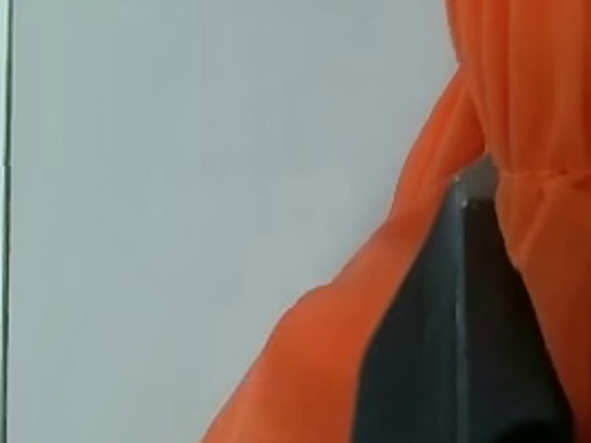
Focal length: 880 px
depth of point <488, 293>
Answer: Around 64 millimeters.
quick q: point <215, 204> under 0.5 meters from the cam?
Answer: Yes.
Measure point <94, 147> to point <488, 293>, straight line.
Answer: It's about 269 millimeters.
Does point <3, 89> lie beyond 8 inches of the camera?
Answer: Yes.
